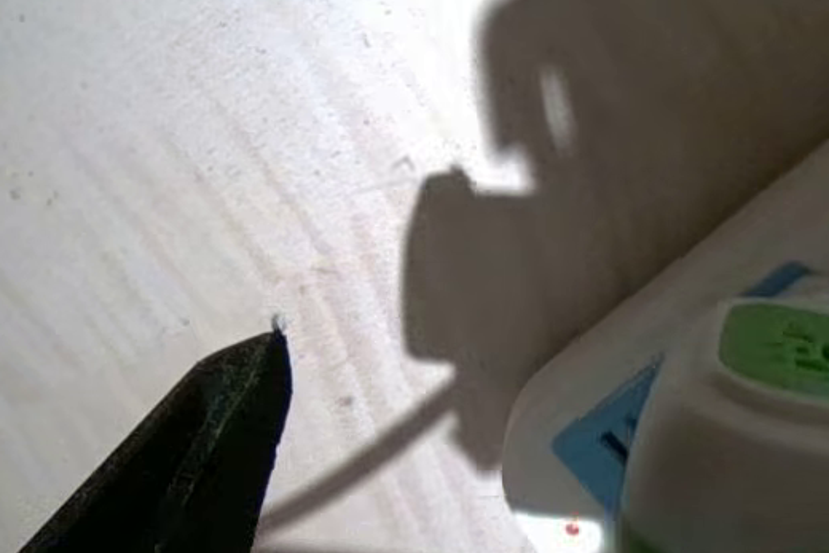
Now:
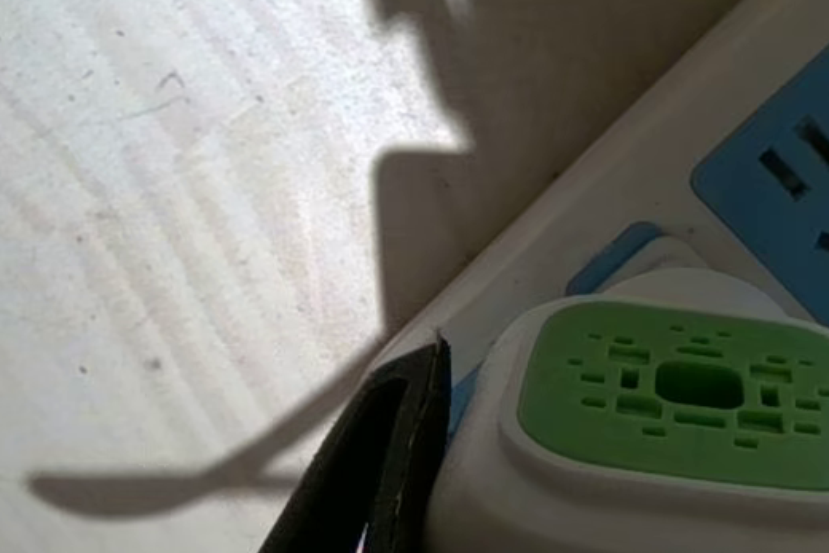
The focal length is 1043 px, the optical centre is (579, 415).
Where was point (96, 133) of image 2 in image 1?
[332, 202]
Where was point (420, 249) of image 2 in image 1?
[592, 318]
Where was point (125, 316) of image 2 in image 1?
[327, 357]
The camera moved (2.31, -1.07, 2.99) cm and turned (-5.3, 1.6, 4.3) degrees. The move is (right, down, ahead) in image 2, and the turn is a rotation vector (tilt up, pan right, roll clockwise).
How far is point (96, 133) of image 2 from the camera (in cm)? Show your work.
In image 1: (332, 202)
Lens distortion: small
Corrected for the turn = (332, 202) rotated by (5.3, -1.6, -4.3) degrees = (275, 118)
Shift in x = 275 - 96 = 179 px
Pixels from centre = 275 - 579 = -304 px
Depth = (focal length * move right - pixels from centre * move ahead) / shift = (1043 * 2.31 - (-304) * 2.99) / 179 = (2409.33 - (-908.96)) / 179 = 3318.29 / 179 = 18.5 cm
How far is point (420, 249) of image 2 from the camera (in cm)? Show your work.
In image 1: (592, 318)
Lens distortion: small
Corrected for the turn = (592, 318) rotated by (5.3, -1.6, -4.3) degrees = (552, 220)
Shift in x = 552 - 420 = 132 px
Pixels from centre = 552 - 579 = -27 px
Depth = (focal length * move right - pixels from centre * move ahead) / shift = (1043 * 2.31 - (-27) * 2.99) / 132 = (2409.33 - (-80.73)) / 132 = 2490.06 / 132 = 18.9 cm
